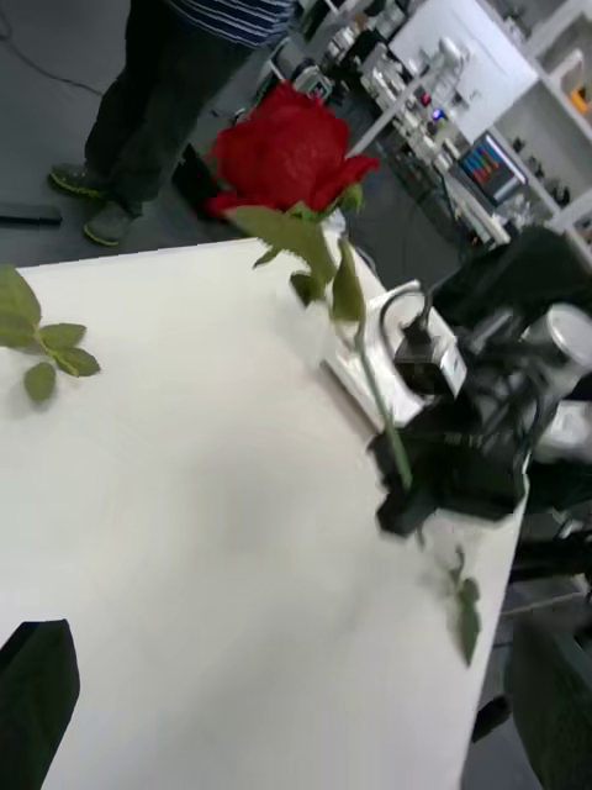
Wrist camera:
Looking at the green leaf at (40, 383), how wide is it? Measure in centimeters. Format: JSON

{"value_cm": 2.6}

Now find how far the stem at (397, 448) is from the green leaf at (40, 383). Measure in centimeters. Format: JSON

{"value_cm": 32.1}

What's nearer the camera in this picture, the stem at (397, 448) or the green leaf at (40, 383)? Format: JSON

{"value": "stem"}

